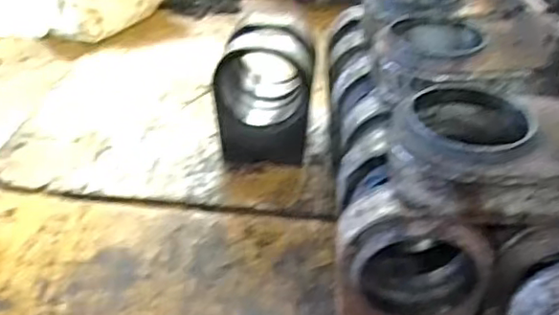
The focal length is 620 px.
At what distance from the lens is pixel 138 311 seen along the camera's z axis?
1.177 metres

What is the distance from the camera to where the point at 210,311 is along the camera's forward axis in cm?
117.1

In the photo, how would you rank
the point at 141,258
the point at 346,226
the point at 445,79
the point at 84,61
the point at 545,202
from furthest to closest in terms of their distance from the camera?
the point at 84,61, the point at 141,258, the point at 445,79, the point at 346,226, the point at 545,202

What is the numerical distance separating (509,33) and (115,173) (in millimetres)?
954

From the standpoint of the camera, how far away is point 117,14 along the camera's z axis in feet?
7.220

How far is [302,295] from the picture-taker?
1.173 m

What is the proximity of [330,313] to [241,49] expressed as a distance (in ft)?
2.122

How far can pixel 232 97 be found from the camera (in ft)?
4.875

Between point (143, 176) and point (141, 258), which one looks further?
point (143, 176)

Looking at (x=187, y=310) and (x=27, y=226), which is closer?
(x=187, y=310)

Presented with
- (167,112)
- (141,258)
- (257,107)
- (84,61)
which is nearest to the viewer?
(141,258)

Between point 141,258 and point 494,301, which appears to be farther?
point 141,258

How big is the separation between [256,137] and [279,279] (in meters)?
0.394

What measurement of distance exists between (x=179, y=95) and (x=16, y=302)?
82.2 centimetres

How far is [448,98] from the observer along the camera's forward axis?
1009mm

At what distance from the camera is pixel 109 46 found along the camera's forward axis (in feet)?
7.222

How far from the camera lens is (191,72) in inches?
77.05

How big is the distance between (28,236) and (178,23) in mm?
1240

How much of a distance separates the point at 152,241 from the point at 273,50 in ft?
1.663

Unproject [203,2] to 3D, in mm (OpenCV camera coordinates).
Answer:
(-295, -601, 2407)

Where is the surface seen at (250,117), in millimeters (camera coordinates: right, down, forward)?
(-69, -95, 1467)

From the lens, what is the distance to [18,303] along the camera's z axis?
117.9 centimetres

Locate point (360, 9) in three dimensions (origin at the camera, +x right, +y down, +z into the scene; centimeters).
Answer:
(19.4, -35.6, 149.9)
